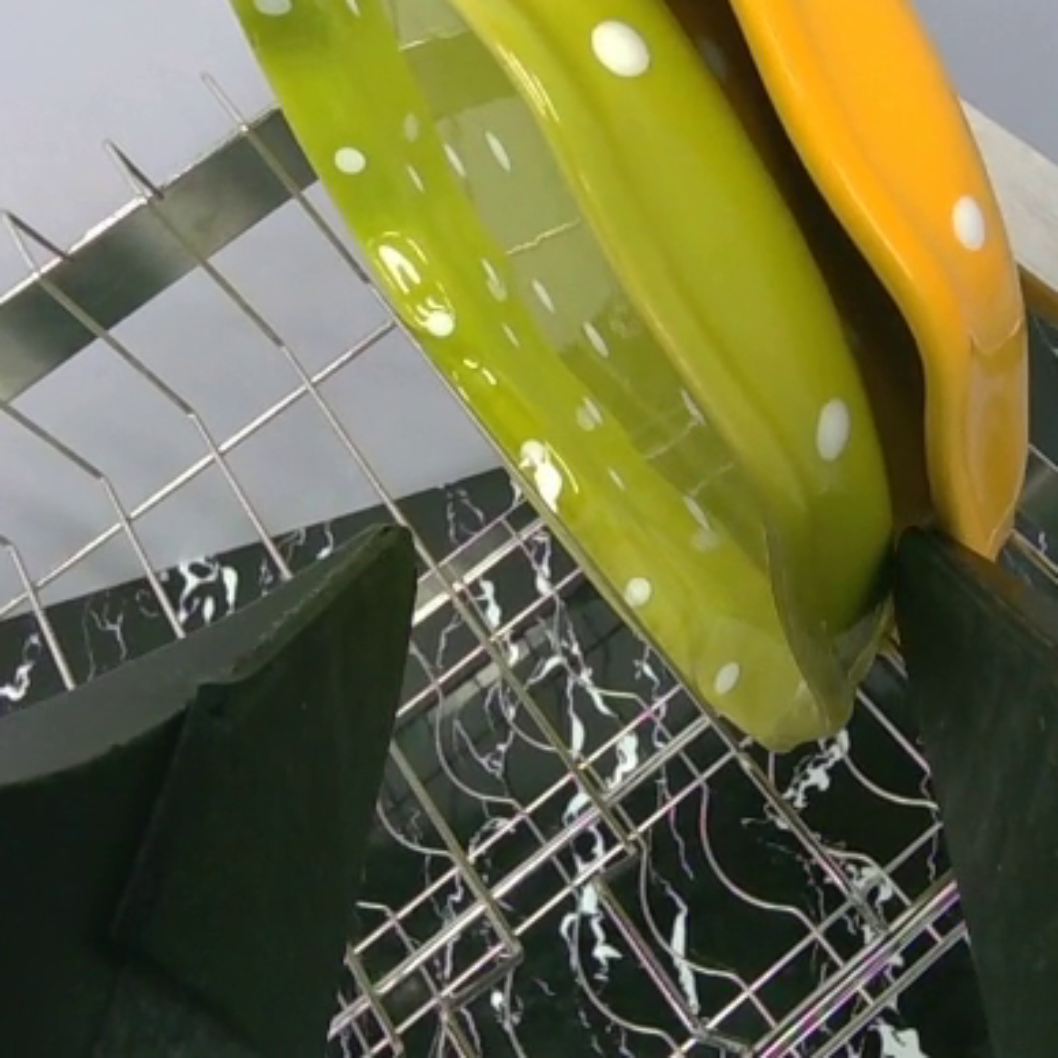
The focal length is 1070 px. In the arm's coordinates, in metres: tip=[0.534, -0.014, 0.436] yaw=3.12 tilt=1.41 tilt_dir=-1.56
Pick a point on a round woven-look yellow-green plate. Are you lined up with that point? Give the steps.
Round woven-look yellow-green plate: at (603, 238)
Spot straight below the gripper: (841, 895)
Offset right in the image ≈ 0.008 m, ignoring height (the point only appears left of the landing spot because of the viewpoint)
Offset up in the image ≈ 0.009 m
Image right, in the arm's axes = (cos(yaw), sin(yaw)) = (cos(3.12), sin(3.12)) = (-1.000, 0.022)
Image up, in the arm's axes = (-sin(yaw), cos(yaw)) = (-0.022, -1.000)
Move = offset right × image right + offset up × image up = 0.008 × (-1.000, 0.022) + 0.009 × (-0.022, -1.000) = (-0.008, -0.009) m
Target = tip + move = (0.534, -0.014) + (-0.008, -0.009) = (0.526, -0.023) m
Length of the move = √((-0.008)² + (-0.009)²) = 0.012 m
Lined up (within 0.02 m)? 0.012 < 0.02, so yes
